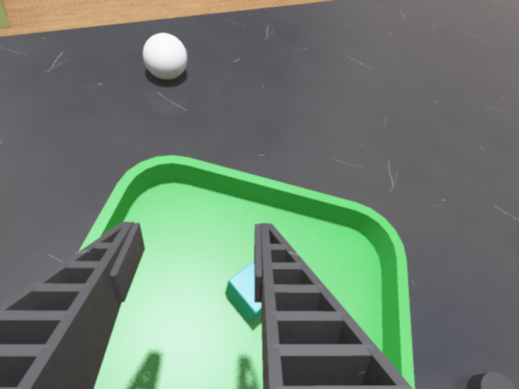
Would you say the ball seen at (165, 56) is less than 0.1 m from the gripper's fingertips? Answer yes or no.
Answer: no
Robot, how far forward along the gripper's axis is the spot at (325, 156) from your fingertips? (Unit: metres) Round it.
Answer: 0.20 m
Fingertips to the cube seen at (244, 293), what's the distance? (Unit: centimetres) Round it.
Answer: 10 cm
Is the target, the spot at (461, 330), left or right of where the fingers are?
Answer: right
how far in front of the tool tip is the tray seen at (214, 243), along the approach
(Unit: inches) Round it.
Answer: 4 in
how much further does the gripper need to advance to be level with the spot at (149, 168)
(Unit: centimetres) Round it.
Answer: 13 cm
